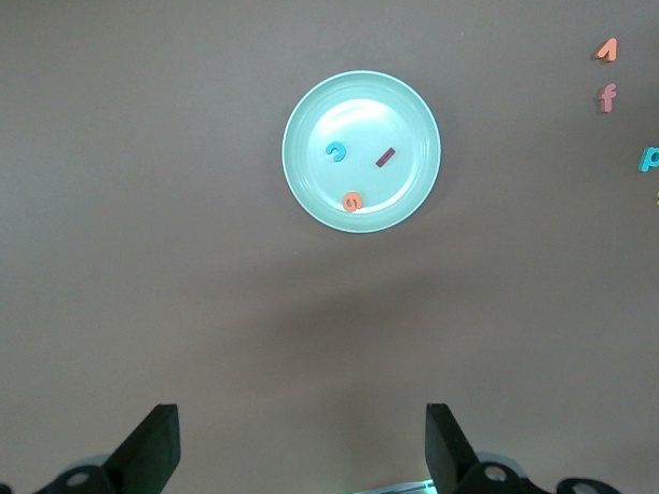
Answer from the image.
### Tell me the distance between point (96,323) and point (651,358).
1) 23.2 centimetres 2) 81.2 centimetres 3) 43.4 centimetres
2)

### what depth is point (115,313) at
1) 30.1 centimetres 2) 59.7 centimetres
2)

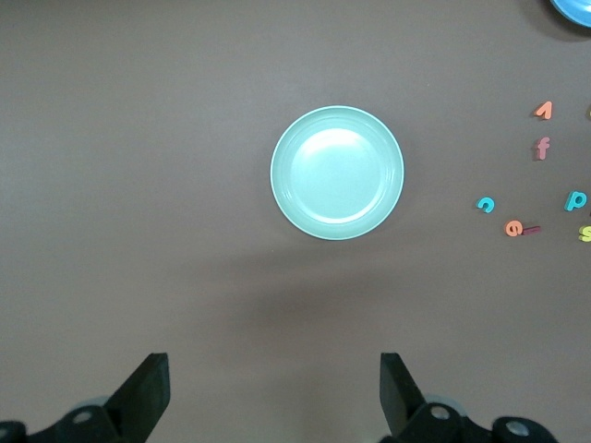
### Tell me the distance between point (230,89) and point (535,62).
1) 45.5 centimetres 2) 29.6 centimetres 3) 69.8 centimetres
1)

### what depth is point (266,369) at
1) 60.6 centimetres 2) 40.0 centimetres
1)

